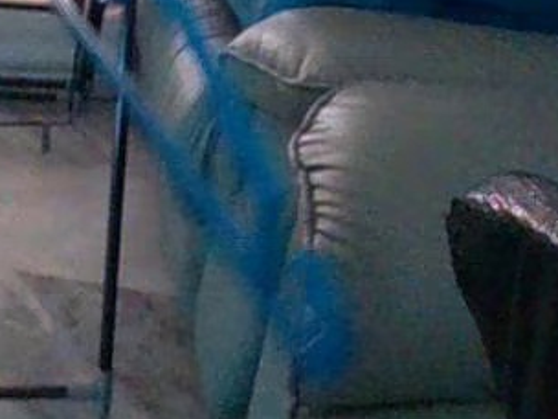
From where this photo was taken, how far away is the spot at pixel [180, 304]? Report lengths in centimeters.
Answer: 103.9
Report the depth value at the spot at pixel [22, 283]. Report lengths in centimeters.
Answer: 102.0
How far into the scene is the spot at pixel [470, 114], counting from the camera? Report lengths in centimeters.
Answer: 56.3
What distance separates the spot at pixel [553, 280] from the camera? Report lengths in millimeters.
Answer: 82
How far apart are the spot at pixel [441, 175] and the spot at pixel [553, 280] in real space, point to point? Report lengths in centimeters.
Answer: 44.0
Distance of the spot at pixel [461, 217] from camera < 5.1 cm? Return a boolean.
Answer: false
